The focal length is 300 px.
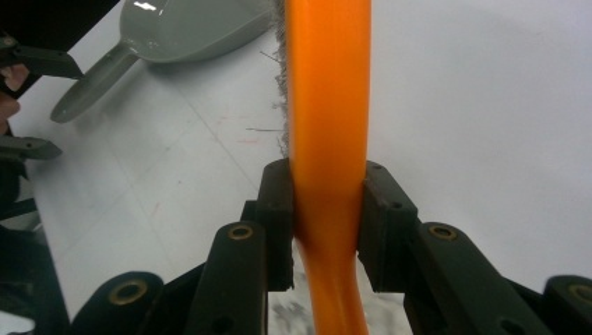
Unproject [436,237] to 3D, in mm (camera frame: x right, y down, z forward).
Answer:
(32, 16, 69)

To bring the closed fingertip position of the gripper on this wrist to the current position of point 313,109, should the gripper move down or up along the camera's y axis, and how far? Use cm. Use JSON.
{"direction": "up", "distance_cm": 2.2}

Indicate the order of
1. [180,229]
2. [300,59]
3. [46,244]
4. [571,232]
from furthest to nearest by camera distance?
[46,244]
[180,229]
[571,232]
[300,59]

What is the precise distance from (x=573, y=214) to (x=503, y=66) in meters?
0.098

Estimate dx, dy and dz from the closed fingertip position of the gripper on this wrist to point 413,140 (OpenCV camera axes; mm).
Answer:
(70, -24, 89)

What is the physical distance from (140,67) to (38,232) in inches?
7.99

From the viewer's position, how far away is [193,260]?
0.233 metres

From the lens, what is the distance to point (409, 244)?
0.246 ft

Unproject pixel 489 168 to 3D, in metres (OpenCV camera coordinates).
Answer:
(0.116, 0.001, 0.180)

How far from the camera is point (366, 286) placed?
18.2 cm

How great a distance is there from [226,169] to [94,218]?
0.147m

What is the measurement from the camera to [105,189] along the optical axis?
29.3cm

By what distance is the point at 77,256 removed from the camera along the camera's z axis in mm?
278

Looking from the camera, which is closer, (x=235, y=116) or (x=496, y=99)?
(x=496, y=99)

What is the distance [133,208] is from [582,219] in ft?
1.043

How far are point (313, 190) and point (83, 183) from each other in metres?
0.310

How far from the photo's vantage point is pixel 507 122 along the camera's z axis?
0.606 ft

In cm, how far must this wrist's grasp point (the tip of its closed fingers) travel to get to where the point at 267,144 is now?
13.6

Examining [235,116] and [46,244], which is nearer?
[235,116]

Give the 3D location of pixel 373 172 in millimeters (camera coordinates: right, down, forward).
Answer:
(25, 2, 97)

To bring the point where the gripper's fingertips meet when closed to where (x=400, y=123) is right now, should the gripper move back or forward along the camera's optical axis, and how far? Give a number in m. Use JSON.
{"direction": "forward", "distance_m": 0.096}

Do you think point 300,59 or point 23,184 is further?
point 23,184

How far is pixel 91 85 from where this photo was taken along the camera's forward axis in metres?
0.292

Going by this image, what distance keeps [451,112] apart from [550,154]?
58 mm

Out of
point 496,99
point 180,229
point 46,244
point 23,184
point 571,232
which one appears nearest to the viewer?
point 571,232

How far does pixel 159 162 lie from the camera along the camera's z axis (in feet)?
0.911

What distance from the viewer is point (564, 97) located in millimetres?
178
